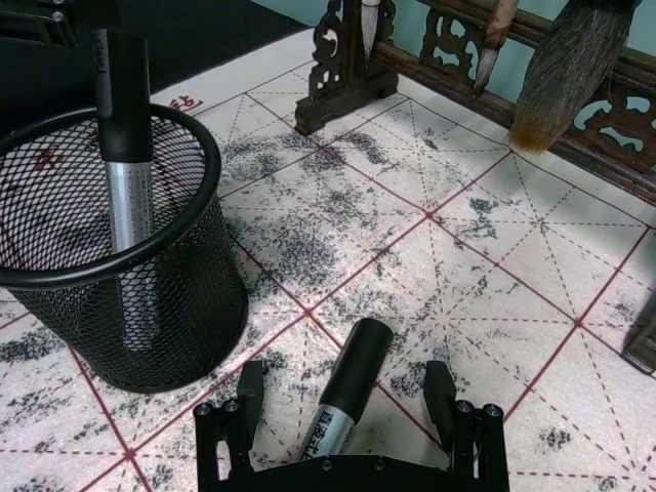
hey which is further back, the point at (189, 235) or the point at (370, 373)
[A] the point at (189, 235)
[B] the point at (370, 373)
B
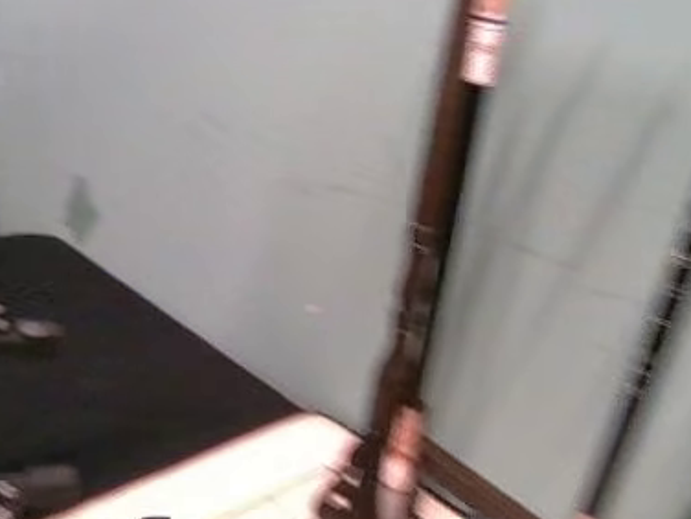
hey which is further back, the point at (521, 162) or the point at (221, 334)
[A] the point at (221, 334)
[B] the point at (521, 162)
A
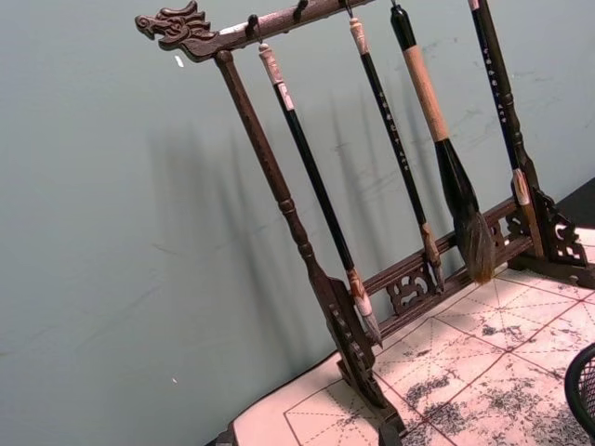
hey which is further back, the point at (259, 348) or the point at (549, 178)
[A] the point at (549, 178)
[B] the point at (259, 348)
A
